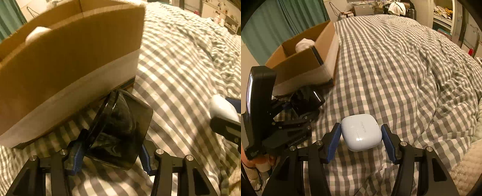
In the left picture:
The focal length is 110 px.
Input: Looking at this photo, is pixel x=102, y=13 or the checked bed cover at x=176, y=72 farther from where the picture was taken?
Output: checked bed cover at x=176, y=72
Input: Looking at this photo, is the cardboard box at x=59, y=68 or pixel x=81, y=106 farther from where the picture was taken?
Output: pixel x=81, y=106
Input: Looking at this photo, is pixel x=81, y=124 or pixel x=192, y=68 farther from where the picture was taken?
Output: pixel x=192, y=68
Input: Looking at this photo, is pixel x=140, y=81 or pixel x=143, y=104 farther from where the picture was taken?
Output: pixel x=140, y=81
